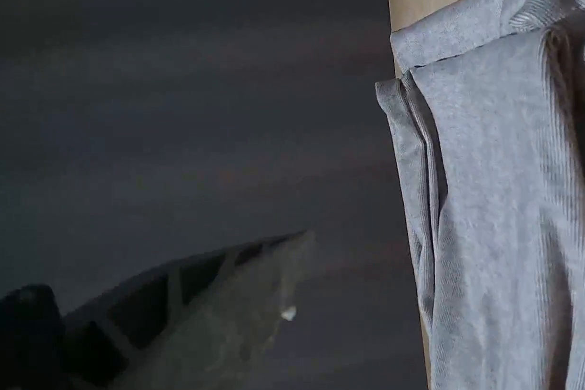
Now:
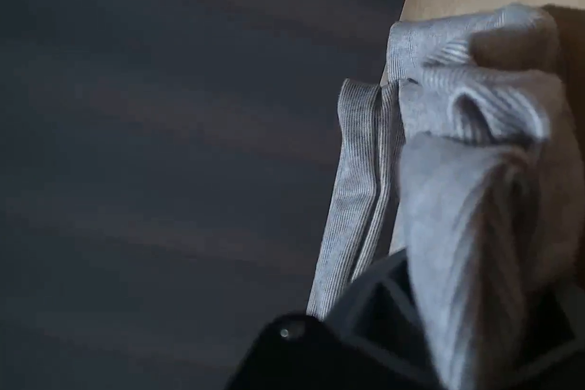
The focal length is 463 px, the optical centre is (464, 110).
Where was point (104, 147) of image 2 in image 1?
[192, 225]
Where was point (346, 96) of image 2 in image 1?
[380, 92]
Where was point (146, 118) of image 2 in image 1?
[217, 187]
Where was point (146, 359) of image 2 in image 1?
[292, 387]
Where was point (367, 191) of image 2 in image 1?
[418, 146]
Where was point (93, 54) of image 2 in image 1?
[153, 154]
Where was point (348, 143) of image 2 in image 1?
[394, 121]
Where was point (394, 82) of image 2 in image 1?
[406, 72]
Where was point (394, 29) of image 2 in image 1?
[392, 38]
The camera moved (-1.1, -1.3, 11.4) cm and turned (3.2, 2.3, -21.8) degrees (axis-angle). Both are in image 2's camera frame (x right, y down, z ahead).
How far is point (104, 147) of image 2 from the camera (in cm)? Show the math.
Match in image 1: (192, 225)
Lens distortion: too large to triangulate
Estimated depth ≈ 69.9 cm
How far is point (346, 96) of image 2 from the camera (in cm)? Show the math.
Match in image 1: (380, 92)
Lens distortion: small
Without the rotation = (380, 92) rotated by (-3.2, -2.3, 21.8) degrees = (369, 84)
Shift in x = 369 − 346 = 23 px
Pixels from centre = 369 − 464 = -95 px
Depth = (focal length × move right − pixels from centre × move ahead) / shift = (463 × (-1.1) − (-95) × 11.4) / 23 = (-509.3 − (-1083)) / 23 = 573.7 / 23 = 24.9 cm
